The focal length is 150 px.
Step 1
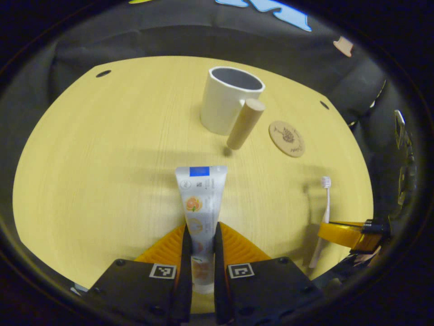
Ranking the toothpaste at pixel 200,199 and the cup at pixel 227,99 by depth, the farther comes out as the cup.
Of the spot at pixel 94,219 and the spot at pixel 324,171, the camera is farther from the spot at pixel 324,171.
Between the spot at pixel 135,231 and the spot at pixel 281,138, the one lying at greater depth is the spot at pixel 281,138.
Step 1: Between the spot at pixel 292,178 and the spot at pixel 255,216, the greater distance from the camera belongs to the spot at pixel 292,178.
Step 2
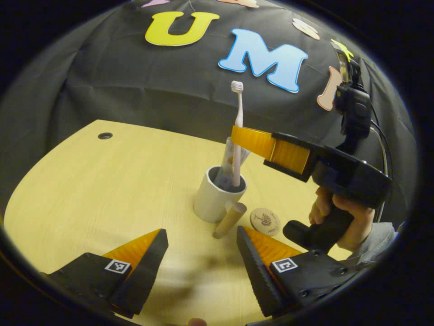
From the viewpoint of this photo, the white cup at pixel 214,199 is 229 mm away.
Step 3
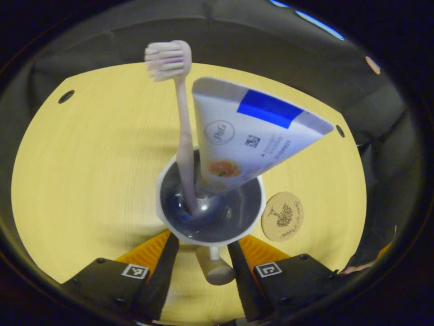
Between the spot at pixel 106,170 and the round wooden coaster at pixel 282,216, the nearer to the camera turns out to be the spot at pixel 106,170.
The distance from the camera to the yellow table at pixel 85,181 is 153 mm.
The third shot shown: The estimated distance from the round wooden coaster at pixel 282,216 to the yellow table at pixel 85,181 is 335 mm.
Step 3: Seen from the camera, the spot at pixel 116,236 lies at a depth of 142 mm.
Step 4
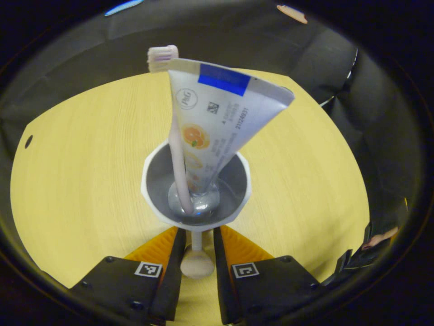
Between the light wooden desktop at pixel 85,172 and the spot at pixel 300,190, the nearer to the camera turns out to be the light wooden desktop at pixel 85,172.
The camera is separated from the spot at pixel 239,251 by 89 mm.
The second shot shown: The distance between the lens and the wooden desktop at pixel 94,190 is 216 mm.
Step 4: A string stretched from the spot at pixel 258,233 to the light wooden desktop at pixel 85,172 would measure 312 mm.
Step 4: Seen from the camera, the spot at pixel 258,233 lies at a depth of 192 mm.
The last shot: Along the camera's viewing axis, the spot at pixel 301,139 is 284 mm out.
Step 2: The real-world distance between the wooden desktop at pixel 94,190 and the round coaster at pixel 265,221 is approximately 408 mm.
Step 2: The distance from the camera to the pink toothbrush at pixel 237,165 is 191 mm.
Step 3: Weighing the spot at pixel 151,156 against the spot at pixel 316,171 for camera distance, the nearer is the spot at pixel 151,156.
